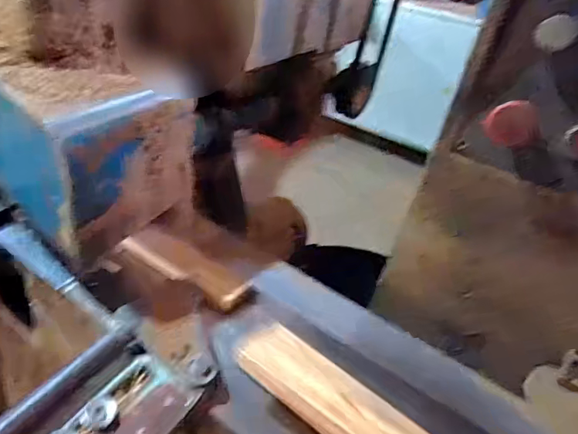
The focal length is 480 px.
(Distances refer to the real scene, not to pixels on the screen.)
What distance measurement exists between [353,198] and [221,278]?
1870 millimetres

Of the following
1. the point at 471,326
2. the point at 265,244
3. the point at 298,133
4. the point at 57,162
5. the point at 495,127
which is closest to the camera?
the point at 57,162

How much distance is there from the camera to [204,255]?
0.575 meters

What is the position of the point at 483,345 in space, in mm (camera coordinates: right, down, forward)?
(212, 144, 601)

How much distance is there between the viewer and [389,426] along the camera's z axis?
0.409 m

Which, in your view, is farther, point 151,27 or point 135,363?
point 151,27

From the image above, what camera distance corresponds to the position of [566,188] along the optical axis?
0.479 m

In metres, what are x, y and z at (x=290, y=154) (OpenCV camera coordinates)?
(-0.008, -0.307, 2.382)

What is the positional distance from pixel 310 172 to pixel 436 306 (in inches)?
71.98

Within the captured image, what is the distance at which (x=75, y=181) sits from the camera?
1.398 ft

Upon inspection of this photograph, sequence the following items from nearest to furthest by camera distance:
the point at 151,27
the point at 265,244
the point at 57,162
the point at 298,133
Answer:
the point at 57,162
the point at 151,27
the point at 298,133
the point at 265,244

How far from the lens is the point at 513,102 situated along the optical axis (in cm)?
45.5

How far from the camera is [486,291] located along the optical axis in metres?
0.568

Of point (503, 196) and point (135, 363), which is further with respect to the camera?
point (503, 196)

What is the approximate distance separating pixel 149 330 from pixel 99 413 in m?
0.096

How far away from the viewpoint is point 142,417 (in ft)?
1.323

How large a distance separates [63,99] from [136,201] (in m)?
0.139

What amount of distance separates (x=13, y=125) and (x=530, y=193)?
1.647 feet

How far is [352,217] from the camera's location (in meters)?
2.395

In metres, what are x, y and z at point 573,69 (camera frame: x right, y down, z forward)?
(0.224, -0.120, 0.438)

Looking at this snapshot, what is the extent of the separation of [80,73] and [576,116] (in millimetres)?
448

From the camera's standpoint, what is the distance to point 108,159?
1.485 ft

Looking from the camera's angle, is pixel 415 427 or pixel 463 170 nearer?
pixel 415 427
